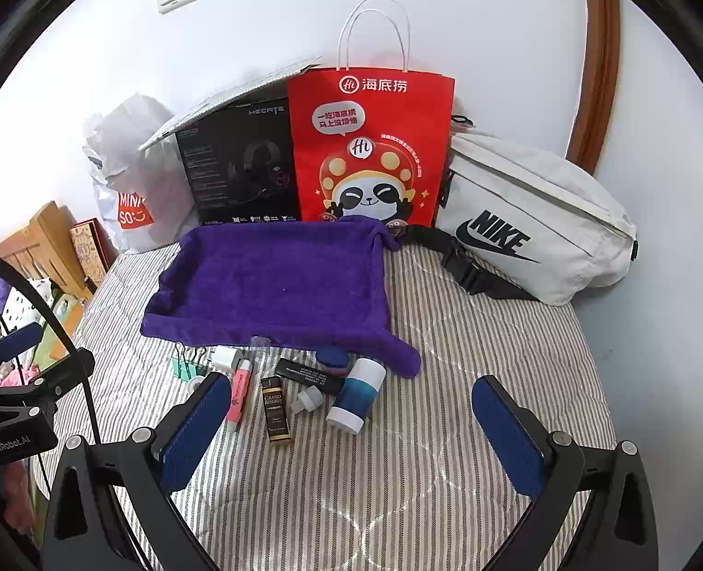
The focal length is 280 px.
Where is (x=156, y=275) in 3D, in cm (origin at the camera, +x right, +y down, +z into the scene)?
(-35.7, -2.1, 43.0)

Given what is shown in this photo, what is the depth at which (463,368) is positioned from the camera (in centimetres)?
31.2

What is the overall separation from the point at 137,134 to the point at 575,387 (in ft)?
2.586

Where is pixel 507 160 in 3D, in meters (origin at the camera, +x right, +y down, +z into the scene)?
(0.219, -0.178, 0.327)

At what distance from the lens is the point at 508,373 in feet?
0.993

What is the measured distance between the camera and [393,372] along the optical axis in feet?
1.020

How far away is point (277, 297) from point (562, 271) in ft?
1.345

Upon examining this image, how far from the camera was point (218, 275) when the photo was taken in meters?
0.418

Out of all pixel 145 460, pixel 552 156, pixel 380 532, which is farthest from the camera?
pixel 552 156

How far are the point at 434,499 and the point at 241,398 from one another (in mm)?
231

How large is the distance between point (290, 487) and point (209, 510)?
0.315ft

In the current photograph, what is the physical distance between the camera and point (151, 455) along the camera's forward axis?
53mm

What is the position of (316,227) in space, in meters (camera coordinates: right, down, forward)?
(-0.056, -0.094, 0.447)

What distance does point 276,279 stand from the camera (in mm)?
409

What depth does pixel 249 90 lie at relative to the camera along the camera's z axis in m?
0.257

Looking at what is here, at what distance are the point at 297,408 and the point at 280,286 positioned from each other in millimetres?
187

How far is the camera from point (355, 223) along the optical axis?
0.441 meters

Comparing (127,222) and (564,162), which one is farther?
(127,222)

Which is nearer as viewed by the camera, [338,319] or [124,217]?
[338,319]

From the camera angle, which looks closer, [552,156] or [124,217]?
[552,156]

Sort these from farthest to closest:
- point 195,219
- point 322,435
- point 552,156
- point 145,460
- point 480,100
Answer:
point 195,219
point 480,100
point 552,156
point 322,435
point 145,460

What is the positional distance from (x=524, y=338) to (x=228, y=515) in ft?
1.396

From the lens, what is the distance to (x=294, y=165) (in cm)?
42.0
